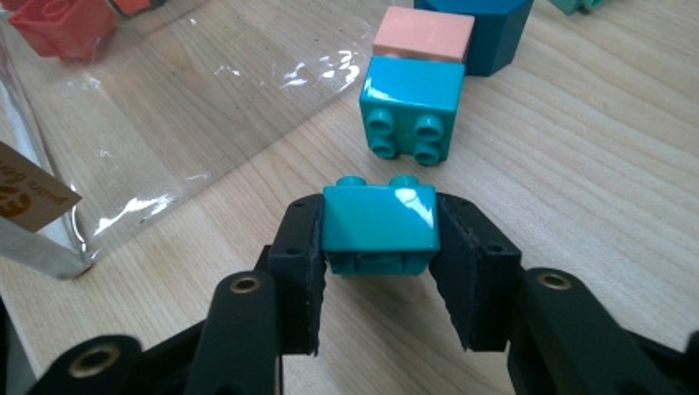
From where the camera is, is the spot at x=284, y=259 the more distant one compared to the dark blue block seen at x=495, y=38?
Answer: No
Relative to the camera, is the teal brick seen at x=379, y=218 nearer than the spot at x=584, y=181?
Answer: Yes
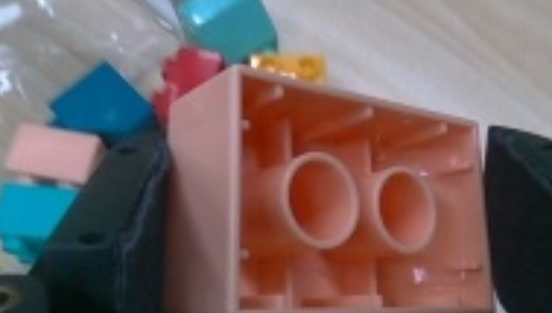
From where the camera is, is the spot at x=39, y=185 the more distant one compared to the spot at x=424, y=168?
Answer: Yes
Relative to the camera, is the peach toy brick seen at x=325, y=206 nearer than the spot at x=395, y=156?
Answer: Yes
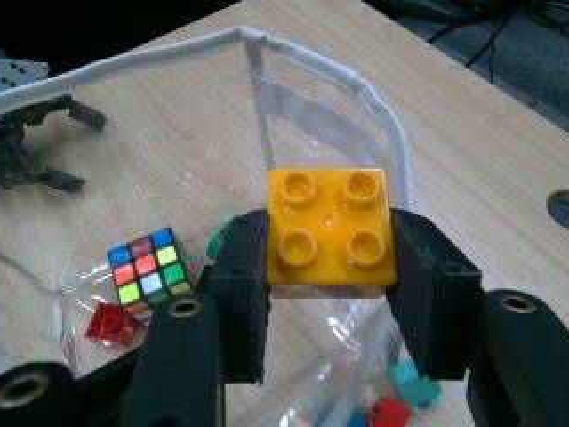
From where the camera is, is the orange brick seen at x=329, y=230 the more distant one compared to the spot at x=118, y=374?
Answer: Yes
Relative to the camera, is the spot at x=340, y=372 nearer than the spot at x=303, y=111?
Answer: No
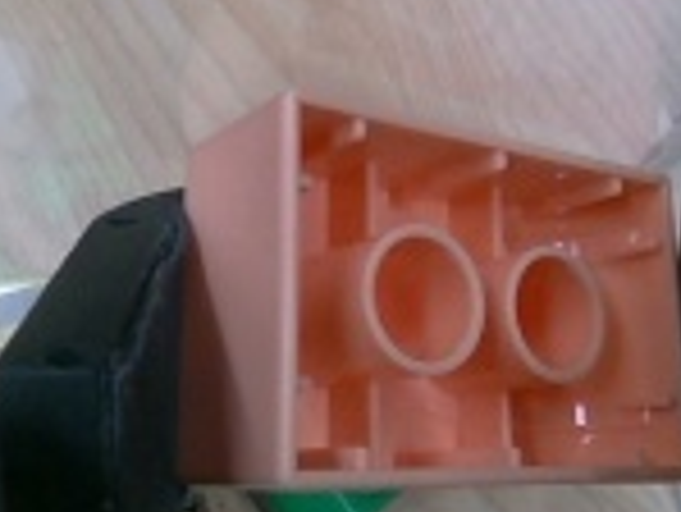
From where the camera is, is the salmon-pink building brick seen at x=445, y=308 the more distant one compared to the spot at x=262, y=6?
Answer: No
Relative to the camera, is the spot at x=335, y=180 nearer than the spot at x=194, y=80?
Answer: Yes
